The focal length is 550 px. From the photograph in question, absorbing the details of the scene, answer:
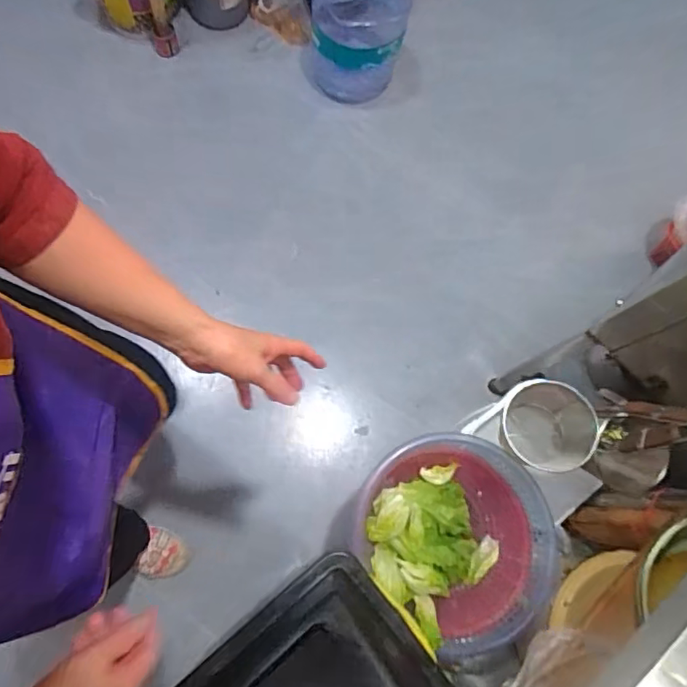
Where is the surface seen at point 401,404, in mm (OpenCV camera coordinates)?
(128, 135, 1249)

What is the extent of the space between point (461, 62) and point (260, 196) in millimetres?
724

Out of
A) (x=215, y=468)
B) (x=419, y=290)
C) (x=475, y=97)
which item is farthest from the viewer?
(x=475, y=97)

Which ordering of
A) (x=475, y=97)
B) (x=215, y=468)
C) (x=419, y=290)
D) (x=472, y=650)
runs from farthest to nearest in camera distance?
(x=475, y=97) → (x=419, y=290) → (x=215, y=468) → (x=472, y=650)

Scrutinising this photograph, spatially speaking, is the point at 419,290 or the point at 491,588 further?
the point at 419,290

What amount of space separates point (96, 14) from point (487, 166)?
50.62 inches

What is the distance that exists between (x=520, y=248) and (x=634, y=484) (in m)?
0.782

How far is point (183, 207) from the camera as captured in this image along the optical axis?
149.2 cm

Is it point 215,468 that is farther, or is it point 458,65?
point 458,65

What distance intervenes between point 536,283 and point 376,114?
2.137ft

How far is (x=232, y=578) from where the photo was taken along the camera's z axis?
115.2 centimetres

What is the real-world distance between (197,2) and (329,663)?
5.689 feet

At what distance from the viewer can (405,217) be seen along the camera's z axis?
1.458m

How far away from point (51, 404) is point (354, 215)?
1023 millimetres

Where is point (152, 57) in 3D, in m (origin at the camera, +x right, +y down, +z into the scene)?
(-0.579, -0.870, 1.565)

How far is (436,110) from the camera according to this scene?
5.078 ft

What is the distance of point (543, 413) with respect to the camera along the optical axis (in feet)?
3.208

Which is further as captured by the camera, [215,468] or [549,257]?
[549,257]

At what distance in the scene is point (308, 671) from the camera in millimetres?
637

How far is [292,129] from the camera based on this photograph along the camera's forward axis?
4.883 ft

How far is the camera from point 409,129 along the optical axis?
1.525 meters

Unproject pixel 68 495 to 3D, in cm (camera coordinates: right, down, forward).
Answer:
(-30.4, 16.7, 59.5)

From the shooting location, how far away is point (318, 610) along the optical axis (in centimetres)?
66.5
